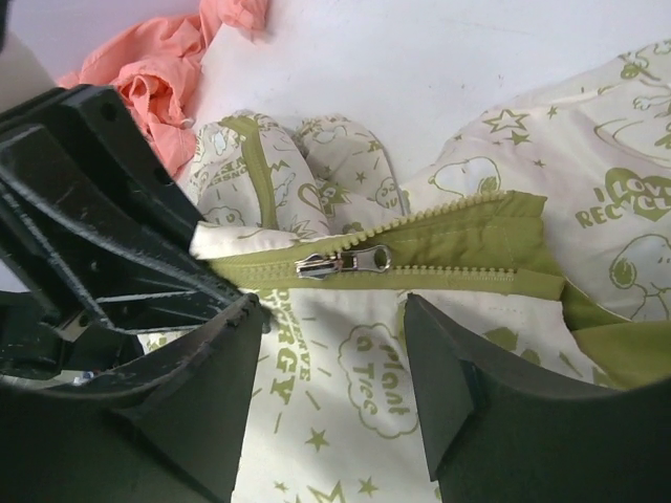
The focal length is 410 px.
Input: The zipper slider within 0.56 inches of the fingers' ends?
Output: No
